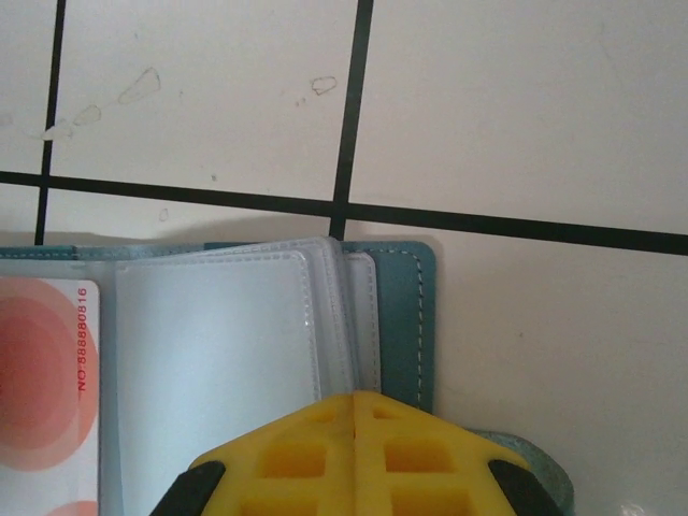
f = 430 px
the surface at column 403, row 315/the surface at column 163, row 47 farther from lens = The surface at column 163, row 47
the surface at column 110, row 496/the surface at column 636, row 218 farther from lens = The surface at column 110, row 496
the surface at column 330, row 399 depth (from camera) = 86mm
the surface at column 352, row 94 distance from lens = 101mm
the surface at column 535, row 206 camera distance = 88mm
